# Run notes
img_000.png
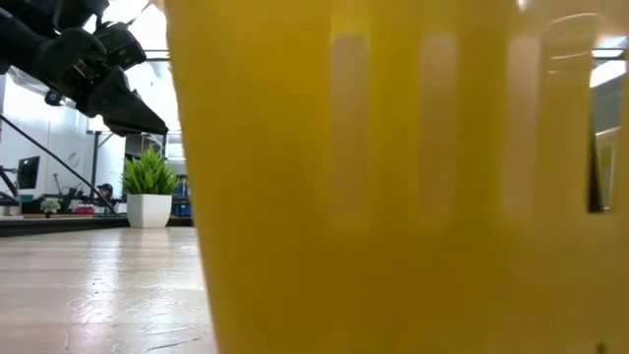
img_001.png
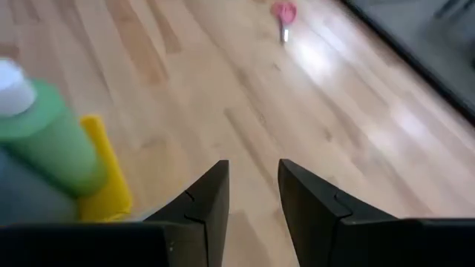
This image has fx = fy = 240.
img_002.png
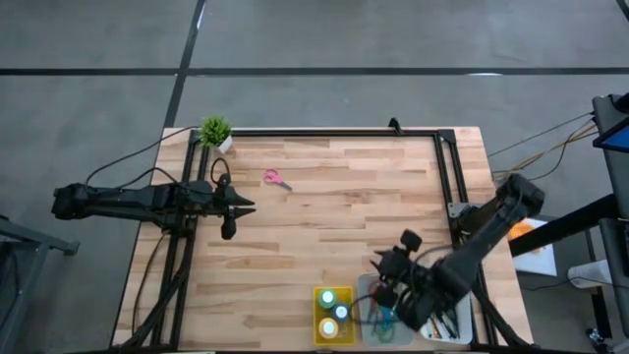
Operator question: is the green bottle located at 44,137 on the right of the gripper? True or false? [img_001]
false
